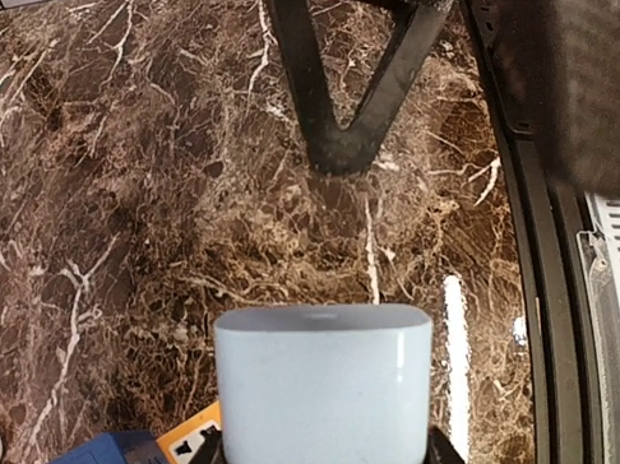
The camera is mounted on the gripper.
Q: The point at (x=588, y=406): more than 60 cm from the lens or not? (yes/no)
A: No.
Q: The point at (x=119, y=100): less than 20 cm from camera? (yes/no)
A: No.
Q: Depth estimate for the point at (x=334, y=97), please. Answer in cm.
A: Approx. 38.1 cm.
